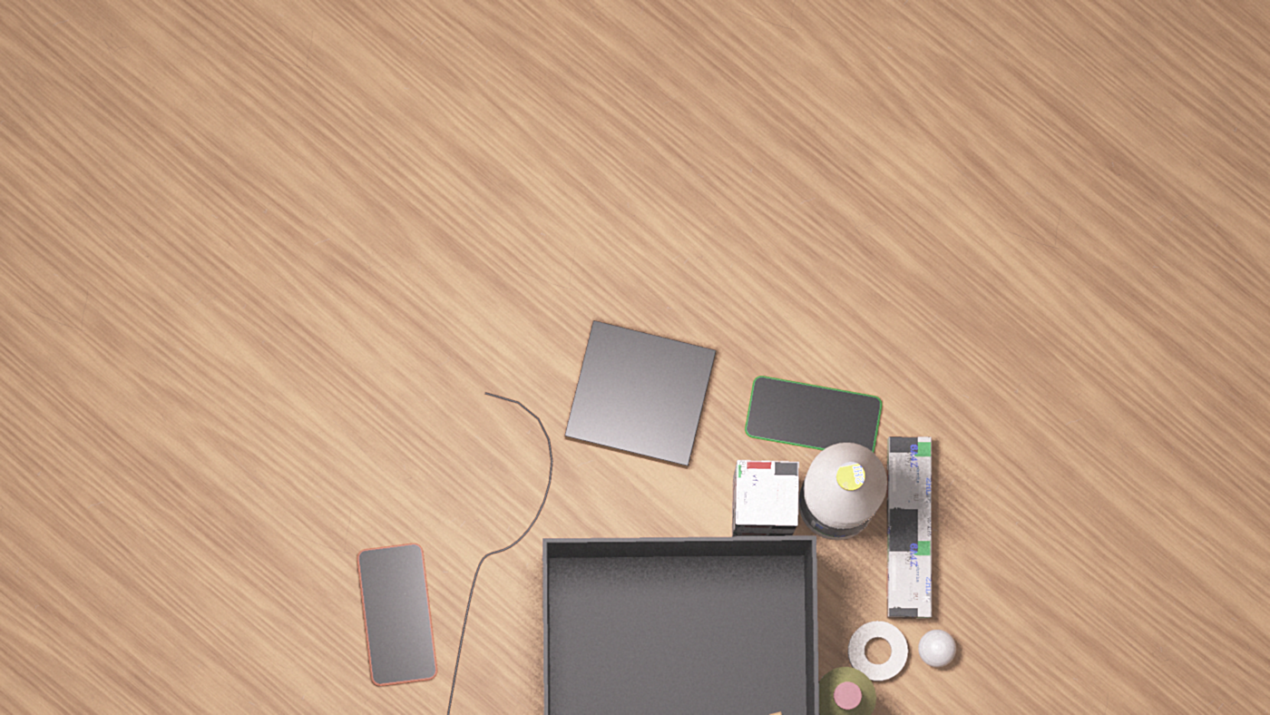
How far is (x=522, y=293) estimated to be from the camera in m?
5.347

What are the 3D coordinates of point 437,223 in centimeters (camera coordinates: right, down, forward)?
(-22.7, -15.4, 535.6)

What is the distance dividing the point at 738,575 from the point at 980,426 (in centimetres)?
32.6

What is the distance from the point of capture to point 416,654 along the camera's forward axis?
208.17 inches

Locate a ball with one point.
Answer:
(937,648)

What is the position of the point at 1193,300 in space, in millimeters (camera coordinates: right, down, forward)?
(643, -65, 5350)

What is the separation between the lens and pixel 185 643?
17.375 ft

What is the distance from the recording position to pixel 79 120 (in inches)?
211.35

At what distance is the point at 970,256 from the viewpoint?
5355 mm

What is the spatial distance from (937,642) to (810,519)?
0.205 meters

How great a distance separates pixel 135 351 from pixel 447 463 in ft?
1.250

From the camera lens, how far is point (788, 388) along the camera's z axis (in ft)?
17.476

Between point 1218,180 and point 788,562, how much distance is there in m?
0.666

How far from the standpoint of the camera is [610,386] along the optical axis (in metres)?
5.293

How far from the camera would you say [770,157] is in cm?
536.8
